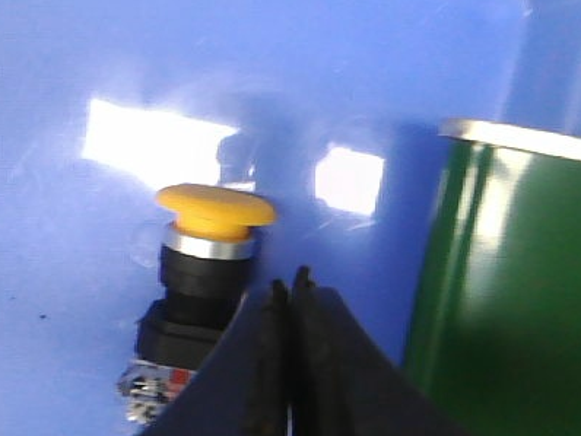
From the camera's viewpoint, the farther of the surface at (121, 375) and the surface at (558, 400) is the surface at (121, 375).
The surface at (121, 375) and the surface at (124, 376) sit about two centimetres from each other.
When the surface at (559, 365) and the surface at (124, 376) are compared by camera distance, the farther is the surface at (124, 376).
